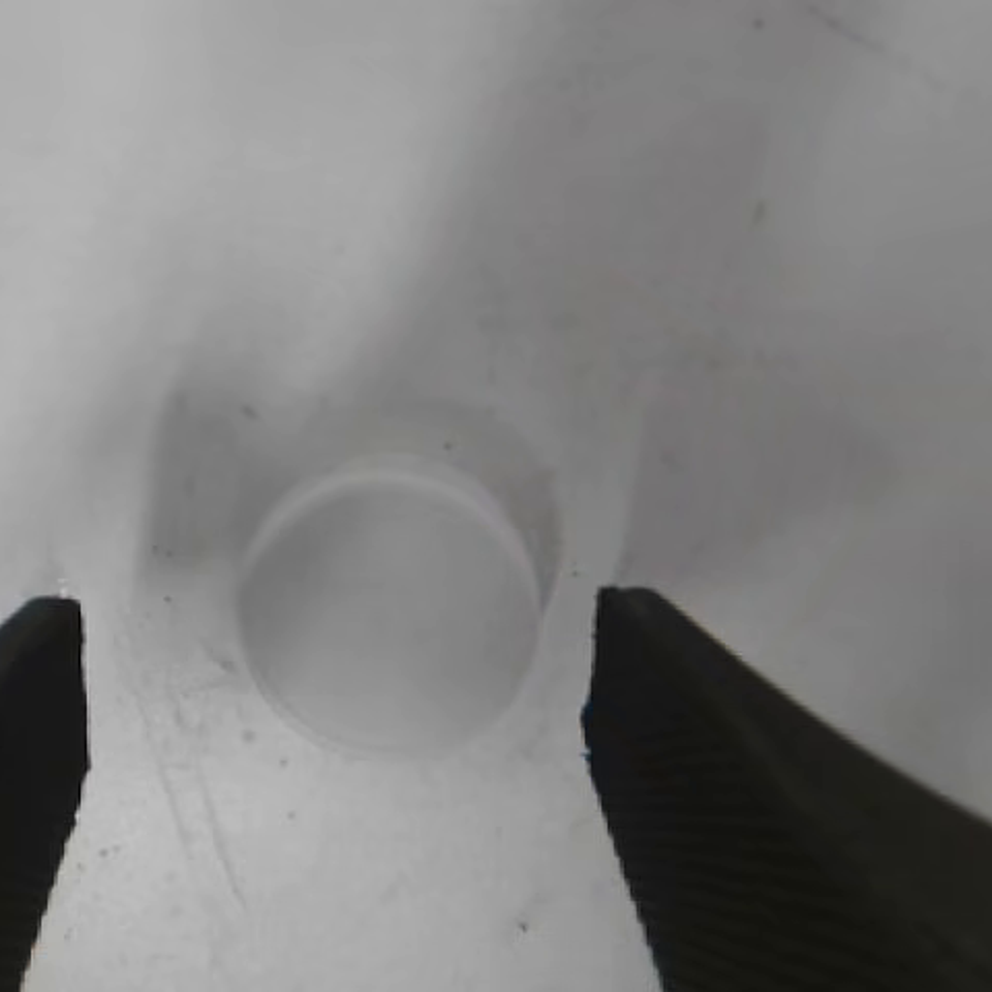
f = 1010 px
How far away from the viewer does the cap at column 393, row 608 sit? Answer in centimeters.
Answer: 13.6 cm.
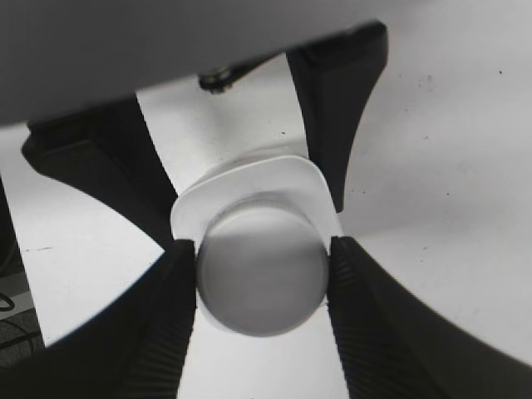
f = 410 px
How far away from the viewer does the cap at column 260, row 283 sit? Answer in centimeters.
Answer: 11.8 cm.
